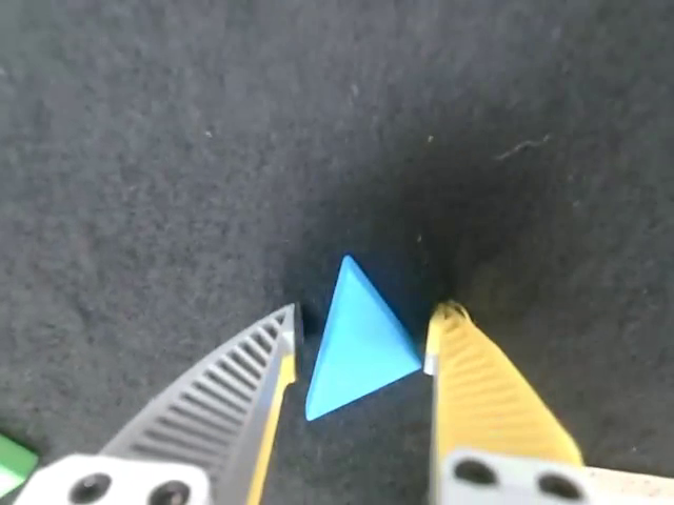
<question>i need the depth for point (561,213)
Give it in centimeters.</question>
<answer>10.0</answer>
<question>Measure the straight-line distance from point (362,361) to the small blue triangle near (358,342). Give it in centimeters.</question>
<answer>0.6</answer>
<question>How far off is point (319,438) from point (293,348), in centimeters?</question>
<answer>3.7</answer>
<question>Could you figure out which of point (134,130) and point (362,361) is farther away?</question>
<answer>point (362,361)</answer>
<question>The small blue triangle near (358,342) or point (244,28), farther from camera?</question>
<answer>small blue triangle near (358,342)</answer>
